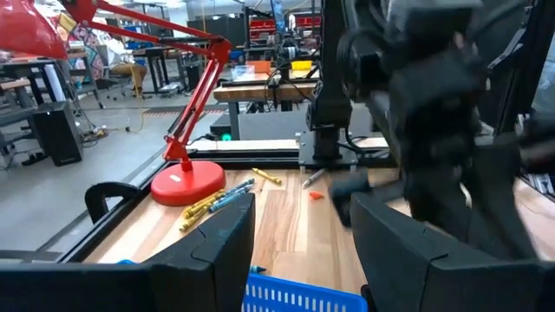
> In gripper-forward terms, how far away is the blue basket at (274, 295) from the tips in cm?
12.3 centimeters from the fingertips.
> The blue basket at (274, 295), left of the hand or right of it?
Left, judging by the image.
> Compute the up-down displacement of the blue basket at (274, 295) from the gripper's pointing axis in the gripper's frame. Answer in cm.
Shift 17.2 centimeters down to line up.
